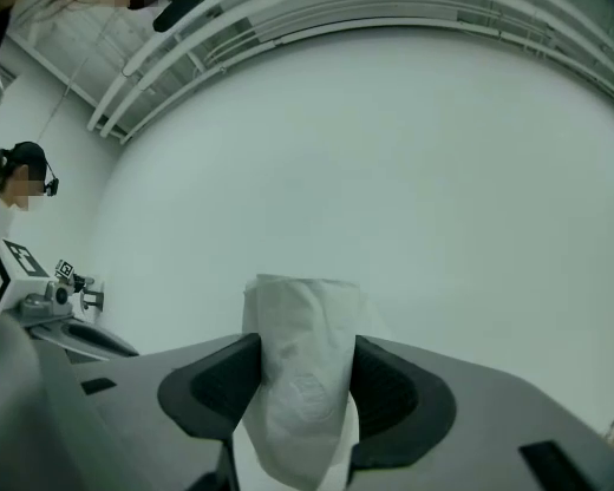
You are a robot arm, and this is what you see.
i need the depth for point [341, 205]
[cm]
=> 35.2 centimeters.
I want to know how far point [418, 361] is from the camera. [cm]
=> 5.2 centimeters.
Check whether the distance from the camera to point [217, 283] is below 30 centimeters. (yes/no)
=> No.
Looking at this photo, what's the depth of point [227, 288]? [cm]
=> 36.8 centimeters.
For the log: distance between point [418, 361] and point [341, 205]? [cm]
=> 32.6 centimeters.
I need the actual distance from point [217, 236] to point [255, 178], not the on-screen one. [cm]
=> 18.0 centimeters.
